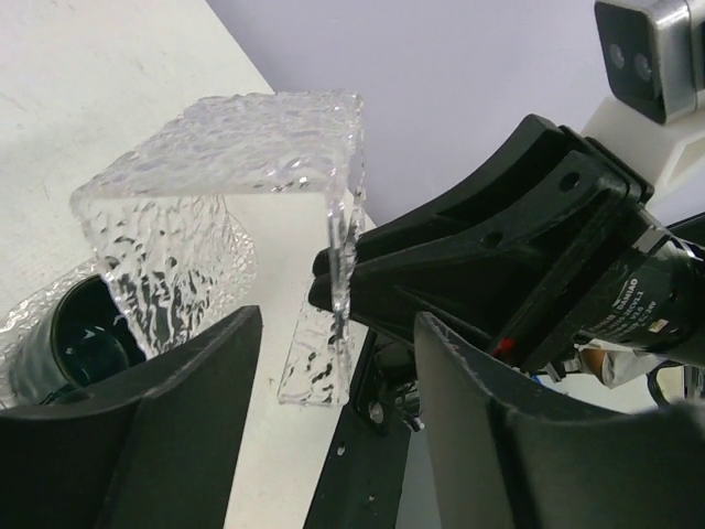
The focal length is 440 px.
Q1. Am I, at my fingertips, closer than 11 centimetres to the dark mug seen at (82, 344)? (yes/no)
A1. No.

